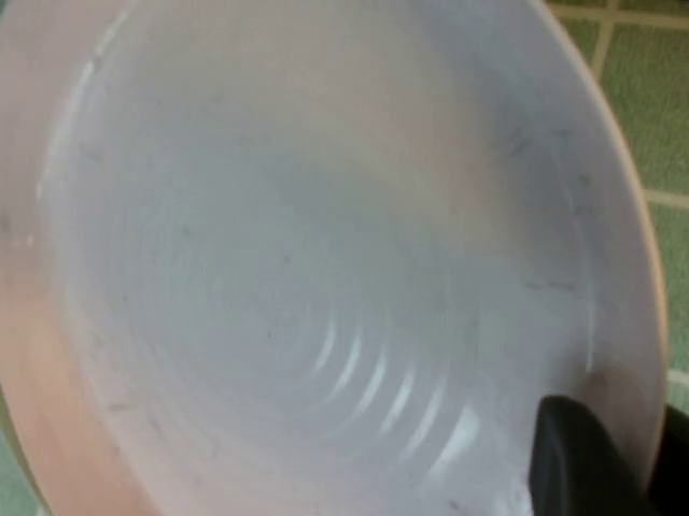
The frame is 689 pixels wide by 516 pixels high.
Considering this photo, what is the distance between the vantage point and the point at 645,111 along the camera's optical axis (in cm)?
17.2

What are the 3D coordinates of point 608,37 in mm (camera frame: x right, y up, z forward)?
(73, 61, 175)

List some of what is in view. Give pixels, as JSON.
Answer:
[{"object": "plate", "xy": [323, 258]}]

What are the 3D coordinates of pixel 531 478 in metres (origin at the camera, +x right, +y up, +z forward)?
(0.035, -0.038, 0.116)

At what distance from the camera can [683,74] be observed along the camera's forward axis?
0.17 meters

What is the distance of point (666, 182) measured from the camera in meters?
0.17

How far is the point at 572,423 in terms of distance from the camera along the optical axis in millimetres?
102

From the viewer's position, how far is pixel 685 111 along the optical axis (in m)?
0.17

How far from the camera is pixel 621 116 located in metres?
0.17

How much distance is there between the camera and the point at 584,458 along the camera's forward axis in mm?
91

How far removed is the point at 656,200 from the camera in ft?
0.56

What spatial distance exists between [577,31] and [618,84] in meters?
0.02
